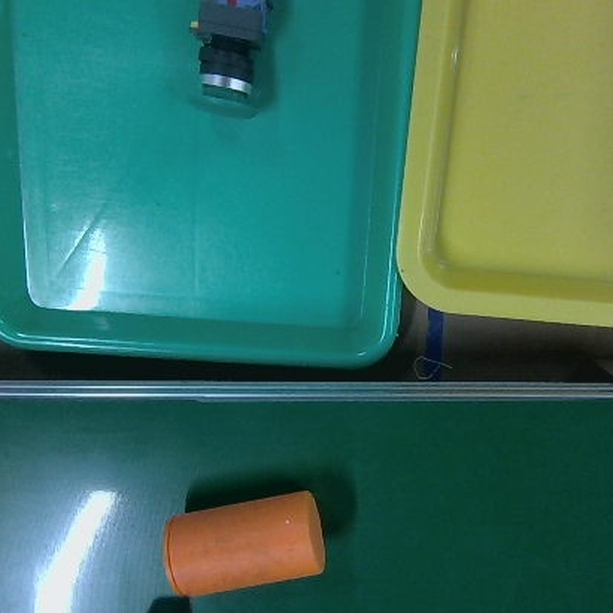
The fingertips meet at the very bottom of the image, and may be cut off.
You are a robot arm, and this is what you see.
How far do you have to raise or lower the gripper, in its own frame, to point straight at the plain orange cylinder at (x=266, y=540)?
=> 6.0 cm down
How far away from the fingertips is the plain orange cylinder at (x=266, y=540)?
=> 22.0 cm
